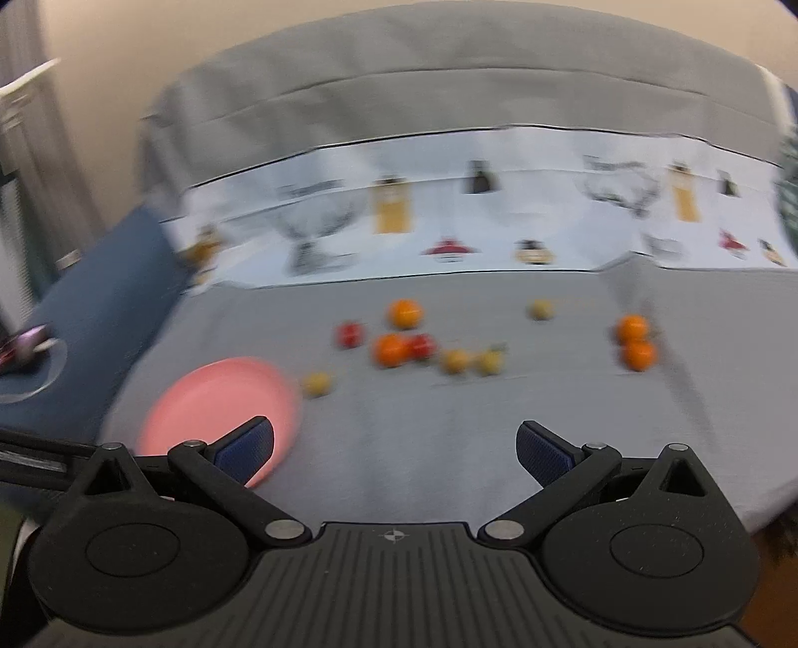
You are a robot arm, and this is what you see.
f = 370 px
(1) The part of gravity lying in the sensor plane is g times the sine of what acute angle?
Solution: 49 degrees
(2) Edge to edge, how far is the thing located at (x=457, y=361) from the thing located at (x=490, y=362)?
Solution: 0.9 centimetres
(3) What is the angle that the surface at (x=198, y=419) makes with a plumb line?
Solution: 85 degrees
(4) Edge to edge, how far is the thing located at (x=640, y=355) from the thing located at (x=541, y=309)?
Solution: 10.6 centimetres
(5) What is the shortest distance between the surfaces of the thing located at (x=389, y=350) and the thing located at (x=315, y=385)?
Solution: 5.7 centimetres
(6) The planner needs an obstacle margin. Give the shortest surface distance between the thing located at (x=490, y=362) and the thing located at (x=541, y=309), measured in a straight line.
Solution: 7.9 centimetres
